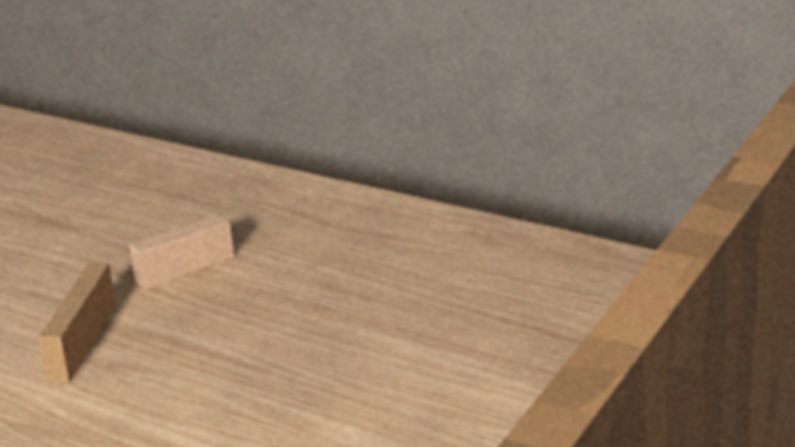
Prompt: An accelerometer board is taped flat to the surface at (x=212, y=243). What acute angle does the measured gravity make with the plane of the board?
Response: About 0 deg.

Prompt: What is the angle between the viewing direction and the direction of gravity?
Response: About 61 deg.

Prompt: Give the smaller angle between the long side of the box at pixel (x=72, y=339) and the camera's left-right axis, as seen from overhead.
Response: About 82 deg.

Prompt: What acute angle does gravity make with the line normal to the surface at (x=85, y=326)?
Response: About 90 deg.

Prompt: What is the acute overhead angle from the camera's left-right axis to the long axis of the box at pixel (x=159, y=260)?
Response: About 33 deg.

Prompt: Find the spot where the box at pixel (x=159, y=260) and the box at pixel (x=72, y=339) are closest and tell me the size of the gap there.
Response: About 0.03 m.

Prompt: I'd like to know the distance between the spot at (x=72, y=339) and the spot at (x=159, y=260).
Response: About 0.12 m.

